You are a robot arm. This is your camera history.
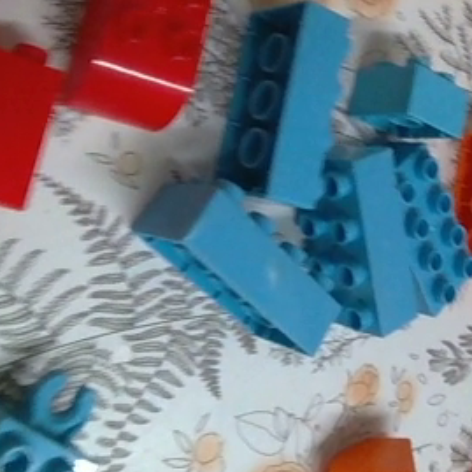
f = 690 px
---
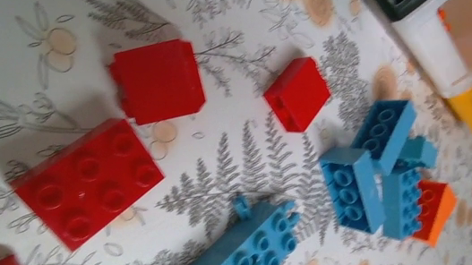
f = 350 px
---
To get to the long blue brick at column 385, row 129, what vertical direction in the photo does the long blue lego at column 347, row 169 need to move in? up
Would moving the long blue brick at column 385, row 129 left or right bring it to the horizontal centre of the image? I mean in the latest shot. left
